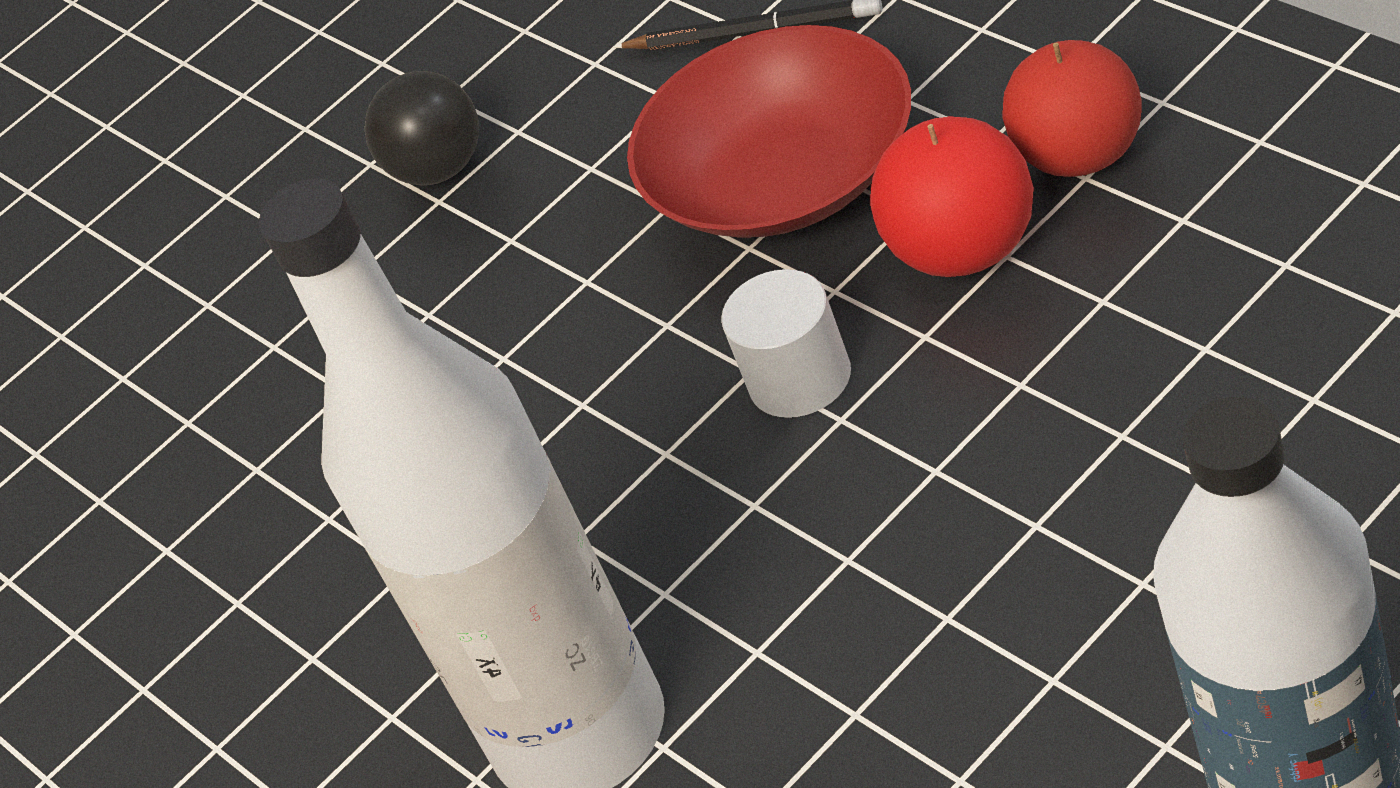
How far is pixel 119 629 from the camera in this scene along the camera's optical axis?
1.266 meters

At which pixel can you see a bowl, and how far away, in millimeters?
(769, 130), 1363 millimeters

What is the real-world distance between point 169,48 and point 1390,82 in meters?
0.673

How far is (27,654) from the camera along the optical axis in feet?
4.171

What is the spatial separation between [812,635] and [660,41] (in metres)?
0.399

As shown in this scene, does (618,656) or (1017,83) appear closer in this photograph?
(618,656)

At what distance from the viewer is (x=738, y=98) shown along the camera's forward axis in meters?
1.370

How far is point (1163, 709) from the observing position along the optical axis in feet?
3.537

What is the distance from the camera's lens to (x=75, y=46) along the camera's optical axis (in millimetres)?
1585

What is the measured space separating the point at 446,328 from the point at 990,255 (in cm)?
27.1

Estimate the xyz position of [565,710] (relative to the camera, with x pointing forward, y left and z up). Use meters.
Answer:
(1.089, 0.052, -0.123)

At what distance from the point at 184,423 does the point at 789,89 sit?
33.4 cm

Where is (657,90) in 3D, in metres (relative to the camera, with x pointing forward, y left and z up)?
(1.360, 0.021, 0.147)

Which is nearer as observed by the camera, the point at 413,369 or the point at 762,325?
the point at 413,369

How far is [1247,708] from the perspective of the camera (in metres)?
0.923

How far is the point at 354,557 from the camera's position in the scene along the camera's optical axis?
4.115ft

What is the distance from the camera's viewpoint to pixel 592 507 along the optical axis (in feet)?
4.048

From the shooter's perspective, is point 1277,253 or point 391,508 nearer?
point 391,508
